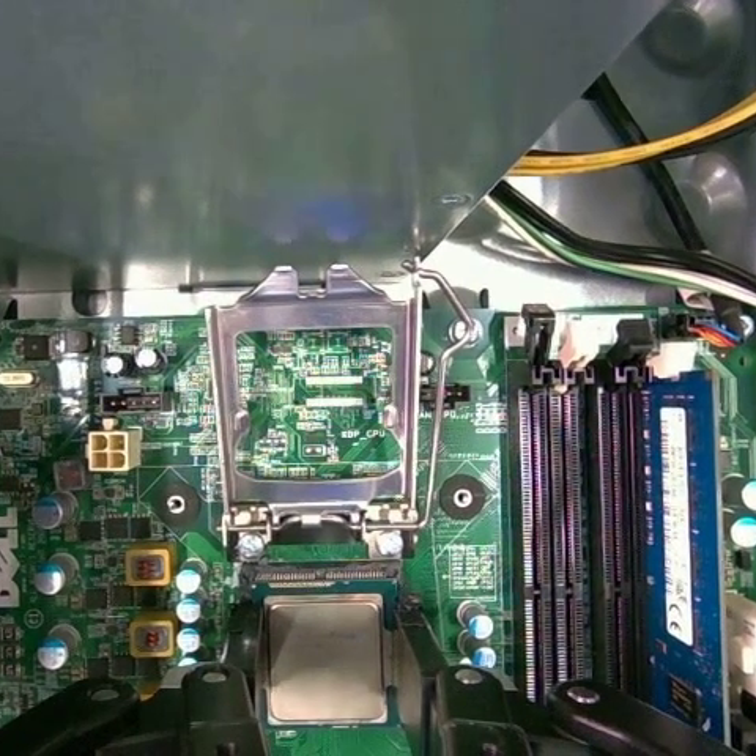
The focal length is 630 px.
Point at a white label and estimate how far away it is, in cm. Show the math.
Position in the image: (673, 416)
Edges: (673, 408), (679, 639)
Span in the image = √((679 - 673)² + (639 - 408)²) = 231 px
Real span ≈ 5.3 cm
Depth = focal length · real span / span in the image = 630 · 5.3 / 231 = 14.5 cm
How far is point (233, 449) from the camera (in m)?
0.156
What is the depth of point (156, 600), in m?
0.162
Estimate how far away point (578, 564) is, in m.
0.158
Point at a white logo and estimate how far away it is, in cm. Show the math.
Position in the image: (3, 566)
Edges: (4, 515), (4, 607)
Span in the image = 607 - 515 = 92 px
Real span ≈ 2.4 cm
Depth = focal length · real span / span in the image = 630 · 2.4 / 92 = 16.4 cm
